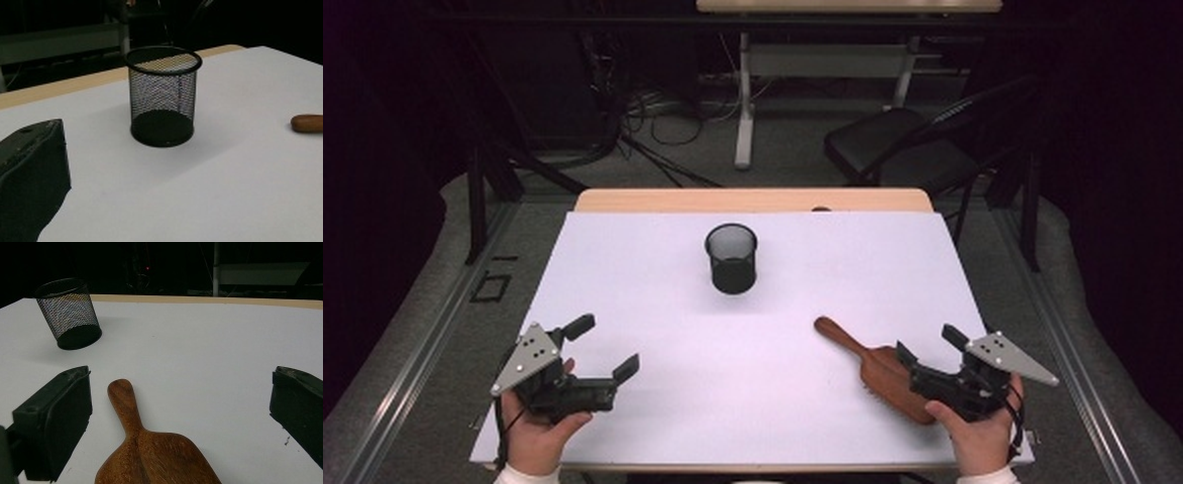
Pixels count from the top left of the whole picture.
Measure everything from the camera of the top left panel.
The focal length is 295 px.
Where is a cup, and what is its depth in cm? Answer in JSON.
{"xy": [164, 95], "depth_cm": 32.0}
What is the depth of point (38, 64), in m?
2.02
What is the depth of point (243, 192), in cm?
30.3
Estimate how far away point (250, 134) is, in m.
0.39
